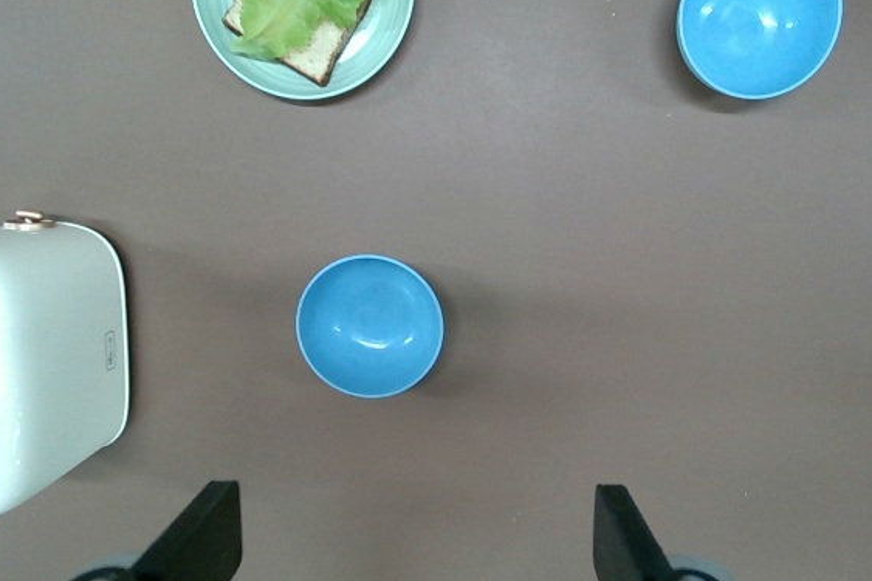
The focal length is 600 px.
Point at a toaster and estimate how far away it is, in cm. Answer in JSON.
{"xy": [42, 295], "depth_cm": 48.4}
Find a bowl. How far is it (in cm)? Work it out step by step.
Position in the image: (761, 0)
Edge pixels: (677, 13), (841, 13)
Span in the image = 841 − 677 = 164 px
Real span ≈ 13.3 cm
Distance = focal length × real span / span in the image = 600 × 13.3 / 164 = 48.7 cm
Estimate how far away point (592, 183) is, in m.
0.566
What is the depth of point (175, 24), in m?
0.553
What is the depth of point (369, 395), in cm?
55.5
